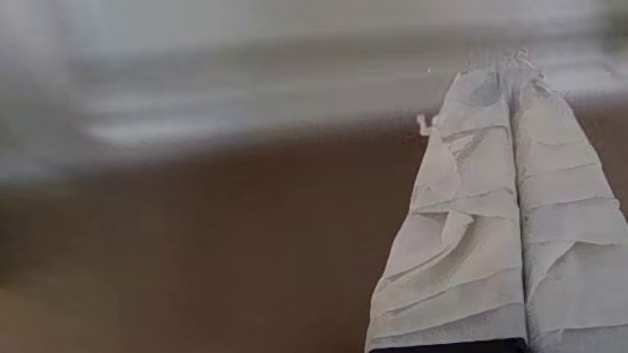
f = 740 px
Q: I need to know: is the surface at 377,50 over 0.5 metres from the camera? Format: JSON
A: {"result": true}
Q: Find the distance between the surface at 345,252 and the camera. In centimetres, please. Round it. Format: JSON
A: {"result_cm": 96}
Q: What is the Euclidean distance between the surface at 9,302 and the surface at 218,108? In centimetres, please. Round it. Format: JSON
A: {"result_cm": 32}
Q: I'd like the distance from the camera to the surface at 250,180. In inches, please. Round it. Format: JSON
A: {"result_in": 38}
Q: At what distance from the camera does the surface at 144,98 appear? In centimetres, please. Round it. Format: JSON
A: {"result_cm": 87}
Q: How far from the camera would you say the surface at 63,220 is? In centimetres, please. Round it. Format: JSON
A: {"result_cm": 93}
